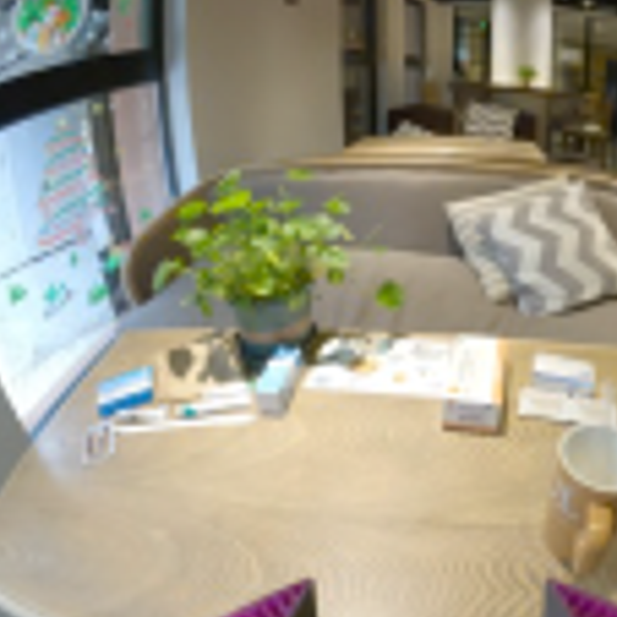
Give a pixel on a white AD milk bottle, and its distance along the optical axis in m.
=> I can't see the white AD milk bottle here.
Give the pixel coordinates of a zigzag-patterned cushion.
=> [537, 242]
At which pixel can you see a pale wooden tabletop, and how far away, in m?
=> [341, 510], 0.50m
Can the camera see the leafy green plant right now? Yes or no?
=> Yes.
Where along the depth axis is the grey rectangular box near [477, 379], counting from the camera? Answer in a sentence.
=> Relative to the camera, the grey rectangular box near [477, 379] sits at a depth of 0.59m.
